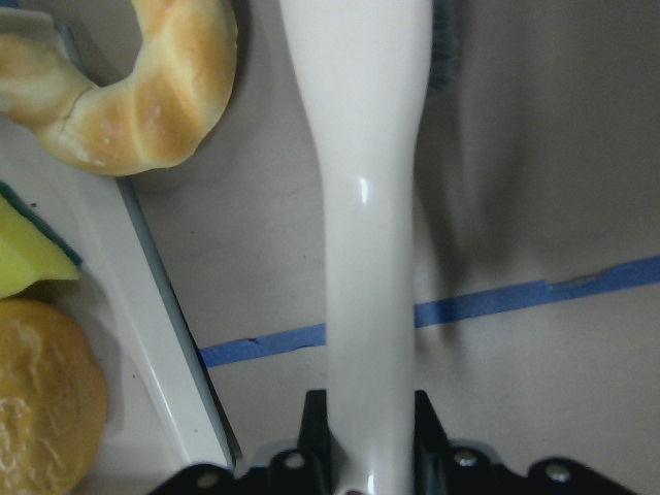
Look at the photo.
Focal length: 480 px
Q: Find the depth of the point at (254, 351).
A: 8.4 inches
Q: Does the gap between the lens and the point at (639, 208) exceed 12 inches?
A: nope
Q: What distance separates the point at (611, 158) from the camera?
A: 6.1 inches
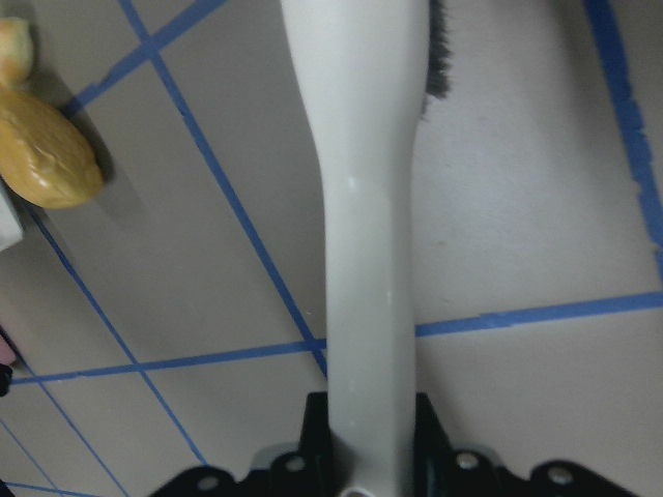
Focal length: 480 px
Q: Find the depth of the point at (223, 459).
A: 20.5 inches
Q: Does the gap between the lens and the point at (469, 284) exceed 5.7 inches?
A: yep
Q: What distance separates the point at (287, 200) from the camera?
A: 12.5 inches
